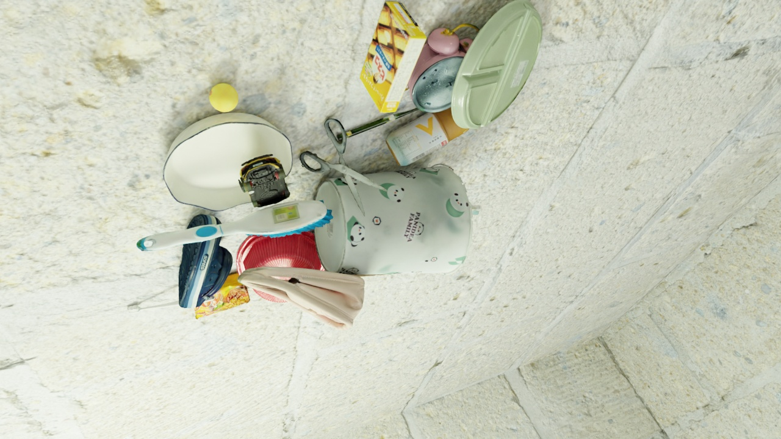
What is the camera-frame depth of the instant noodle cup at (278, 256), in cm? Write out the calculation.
Opposite edges: (236, 266), (322, 266)
True span parallel to the image plane ≈ 17.8 cm
Span in pixels = 322 - 236 = 86 px
Focal length ≈ 560 px
Depth = focal length * true span / span in pixels = 560 * 17.8 / 86 = 115.9 cm
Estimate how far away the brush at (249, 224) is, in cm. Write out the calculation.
Opposite edges: (138, 248), (327, 210)
True span parallel to the image plane ≈ 33.0 cm
Span in pixels = sqrt((327 - 138)^2 + (248 - 210)^2) = 193 px
Depth = focal length * true span / span in pixels = 560 * 33.0 / 193 = 95.8 cm
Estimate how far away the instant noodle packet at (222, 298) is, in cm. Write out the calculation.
Opposite edges: (195, 311), (248, 292)
True span parallel to the image plane ≈ 12.4 cm
Span in pixels = sqrt((248 - 195)^2 + (311 - 292)^2) = 56 px
Depth = focal length * true span / span in pixels = 560 * 12.4 / 56 = 124.0 cm
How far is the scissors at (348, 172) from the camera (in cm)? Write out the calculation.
Opposite edges: (299, 159), (365, 212)
True span parallel to the image plane ≈ 14.6 cm
Span in pixels = sqrt((365 - 299)^2 + (212 - 159)^2) = 85 px
Depth = focal length * true span / span in pixels = 560 * 14.6 / 85 = 96.2 cm
